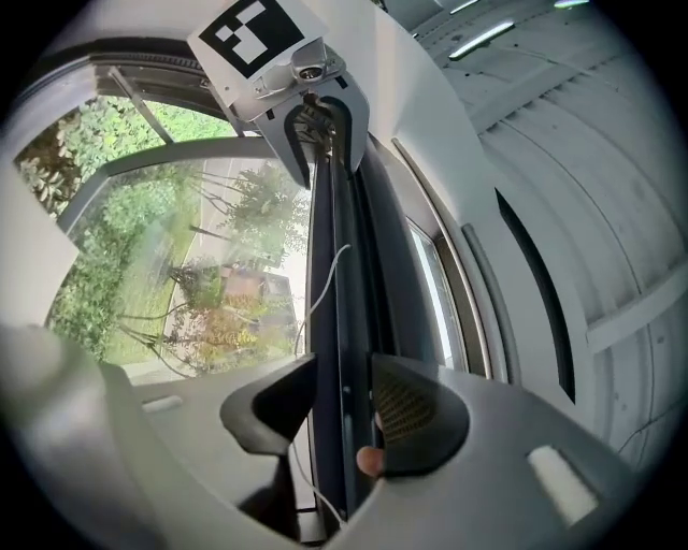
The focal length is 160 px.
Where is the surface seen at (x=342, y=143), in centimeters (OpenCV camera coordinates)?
(-0.1, -14.3, 14.7)

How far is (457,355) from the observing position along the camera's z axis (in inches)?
21.18

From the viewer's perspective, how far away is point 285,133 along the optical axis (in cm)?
12.7

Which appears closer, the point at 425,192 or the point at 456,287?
the point at 425,192

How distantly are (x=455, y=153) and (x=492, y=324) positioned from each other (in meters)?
0.492

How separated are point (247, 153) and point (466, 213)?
0.794 metres

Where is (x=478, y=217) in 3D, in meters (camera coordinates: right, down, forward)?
(0.610, -0.267, 0.588)

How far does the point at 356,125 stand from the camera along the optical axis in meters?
0.130

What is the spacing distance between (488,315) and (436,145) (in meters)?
0.461

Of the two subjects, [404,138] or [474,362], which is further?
[474,362]

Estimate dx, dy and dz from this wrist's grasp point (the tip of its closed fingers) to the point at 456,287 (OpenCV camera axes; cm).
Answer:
(51.0, -0.6, 53.7)

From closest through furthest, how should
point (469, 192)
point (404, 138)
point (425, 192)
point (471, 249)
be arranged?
point (425, 192)
point (404, 138)
point (469, 192)
point (471, 249)

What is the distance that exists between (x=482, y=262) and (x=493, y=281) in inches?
3.65

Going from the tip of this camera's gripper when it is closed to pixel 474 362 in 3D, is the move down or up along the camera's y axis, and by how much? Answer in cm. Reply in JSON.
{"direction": "down", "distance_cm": 28.6}

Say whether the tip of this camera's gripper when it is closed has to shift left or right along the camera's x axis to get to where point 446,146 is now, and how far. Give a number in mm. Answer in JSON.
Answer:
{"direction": "right", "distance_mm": 295}

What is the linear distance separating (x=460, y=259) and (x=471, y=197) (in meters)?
0.544

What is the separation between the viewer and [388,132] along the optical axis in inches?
12.75

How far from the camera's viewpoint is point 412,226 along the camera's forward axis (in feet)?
2.142

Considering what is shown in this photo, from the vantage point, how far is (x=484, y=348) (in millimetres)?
134

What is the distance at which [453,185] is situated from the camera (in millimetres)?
457

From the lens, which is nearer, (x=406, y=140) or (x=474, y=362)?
(x=406, y=140)

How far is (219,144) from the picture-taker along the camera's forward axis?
26.8 centimetres

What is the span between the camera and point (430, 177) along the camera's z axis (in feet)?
1.436

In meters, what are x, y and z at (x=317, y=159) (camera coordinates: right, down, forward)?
(-0.058, -0.265, 0.320)

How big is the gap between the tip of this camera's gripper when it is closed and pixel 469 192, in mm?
700

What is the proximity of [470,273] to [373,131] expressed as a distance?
0.394 meters

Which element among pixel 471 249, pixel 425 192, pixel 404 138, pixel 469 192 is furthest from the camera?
pixel 471 249
